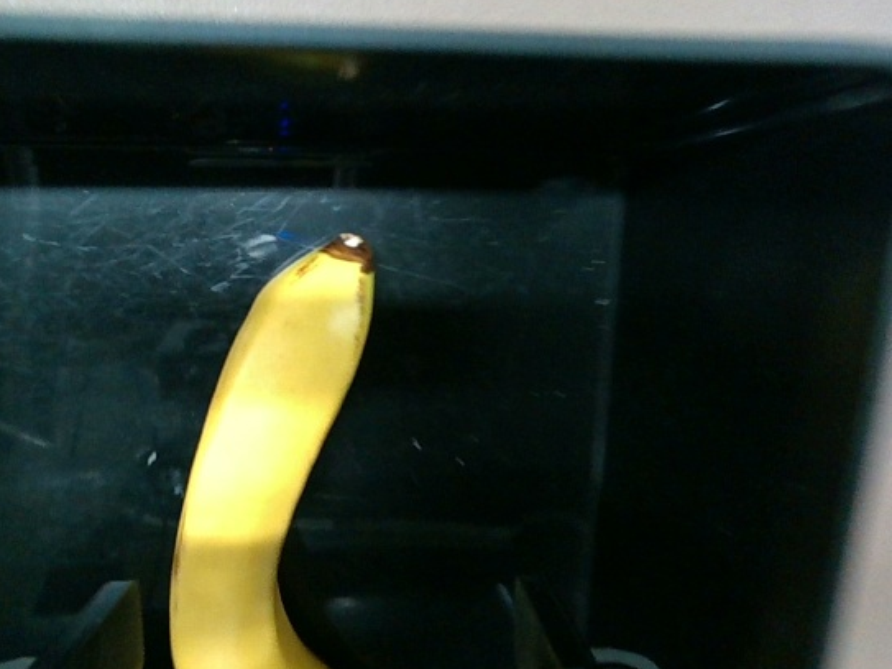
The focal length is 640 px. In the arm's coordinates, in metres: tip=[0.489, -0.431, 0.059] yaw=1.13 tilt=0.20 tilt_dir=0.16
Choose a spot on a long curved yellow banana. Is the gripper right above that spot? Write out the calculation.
Long curved yellow banana: at (255, 528)
Where the gripper would land: (321, 484)
Error right in the image ≈ -0.021 m
Error up in the image ≈ 0.003 m
Image right, in the arm's axes = (cos(yaw), sin(yaw)) = (cos(1.13), sin(1.13)) = (0.427, 0.904)
Image up, in the arm's axes = (-sin(yaw), cos(yaw)) = (-0.904, 0.427)
Move = error right * image right + error up * image up = -0.021 * (0.427, 0.904) + 0.003 * (-0.904, 0.427) = (-0.012, -0.018) m
Goal = tip + move = (0.489, -0.431) + (-0.012, -0.018) = (0.477, -0.449) m
Length of the move = sqrt((-0.012)^2 + (-0.018)^2) = 0.022 m
Lined up (within 0.02 m)? 0.022 >= 0.02, so no
